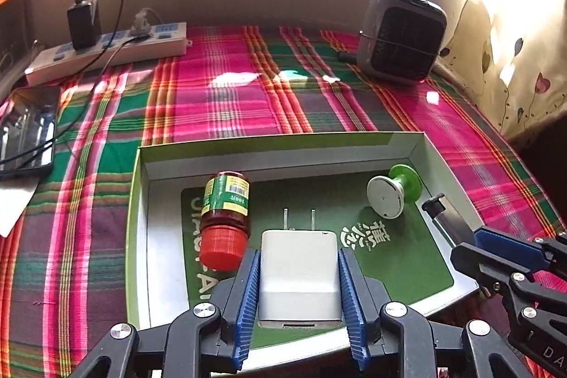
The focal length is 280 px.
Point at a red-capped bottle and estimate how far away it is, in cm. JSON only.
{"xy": [226, 220], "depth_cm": 15.5}
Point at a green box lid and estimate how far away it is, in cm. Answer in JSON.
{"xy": [279, 146], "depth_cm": 20.7}
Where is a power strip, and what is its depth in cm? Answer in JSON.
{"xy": [109, 52], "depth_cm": 28.4}
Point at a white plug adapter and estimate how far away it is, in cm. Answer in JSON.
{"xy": [299, 279], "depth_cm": 10.5}
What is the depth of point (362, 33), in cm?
34.1
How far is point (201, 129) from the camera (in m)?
0.242
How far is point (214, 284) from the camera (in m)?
0.158
